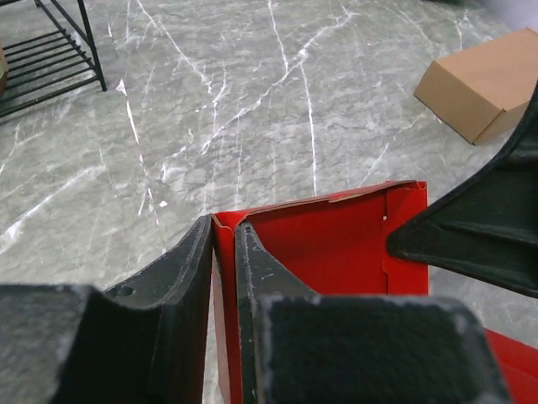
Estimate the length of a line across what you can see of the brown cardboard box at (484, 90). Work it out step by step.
Physical span ≈ 10.6 cm
Edge pixels: (470, 48), (500, 133)
Span in the image = √((500 − 470)² + (133 − 48)²) = 90 px
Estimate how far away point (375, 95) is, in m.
0.435
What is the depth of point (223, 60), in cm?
44.5
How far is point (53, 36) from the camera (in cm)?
44.0
